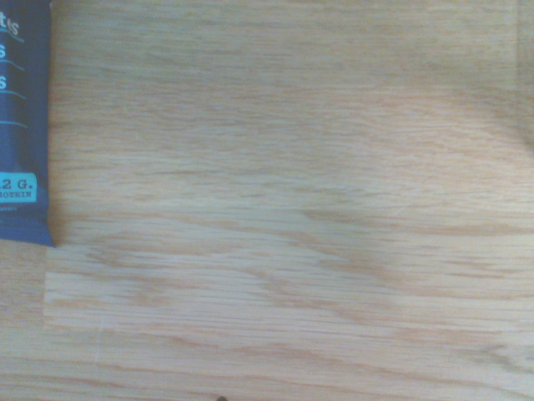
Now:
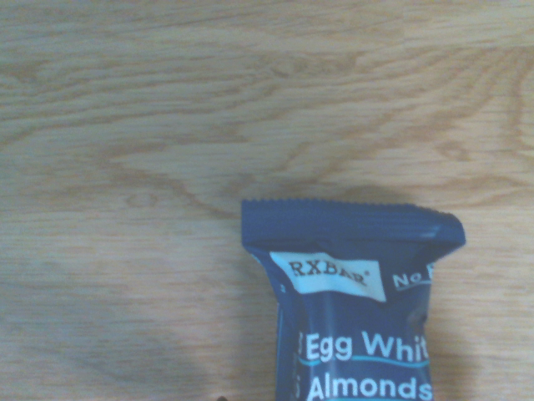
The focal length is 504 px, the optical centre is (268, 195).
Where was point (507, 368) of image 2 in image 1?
[108, 75]
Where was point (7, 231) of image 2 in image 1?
out of view
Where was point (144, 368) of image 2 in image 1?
out of view
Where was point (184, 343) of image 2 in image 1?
out of view
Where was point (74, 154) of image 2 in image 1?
out of view
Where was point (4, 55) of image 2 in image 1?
out of view
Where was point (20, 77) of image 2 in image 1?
out of view
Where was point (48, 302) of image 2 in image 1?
out of view
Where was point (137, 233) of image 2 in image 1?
out of view
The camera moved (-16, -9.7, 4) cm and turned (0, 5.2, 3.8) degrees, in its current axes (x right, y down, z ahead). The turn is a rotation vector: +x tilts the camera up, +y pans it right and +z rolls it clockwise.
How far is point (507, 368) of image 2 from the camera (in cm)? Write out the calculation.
Match in image 1: (108, 75)
Lens distortion: small
Corrected for the turn = (108, 75) rotated by (0, -5.2, -3.8) degrees = (48, 84)
Disparity in x = 48 − 507 = -459 px
Pixels from centre = 48 − 268 = -220 px
Depth = (focal length × move right − pixels from centre × move ahead) ÷ disparity = (504 × (-16) − (-220) × 4) ÷ (-459) = (-8064 − (-880)) ÷ (-459) = -7184 ÷ (-459) = 15.7 cm
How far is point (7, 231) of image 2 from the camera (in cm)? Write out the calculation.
Match in image 1: out of view, so can't triangulate
Depth ≈ 15.1 cm
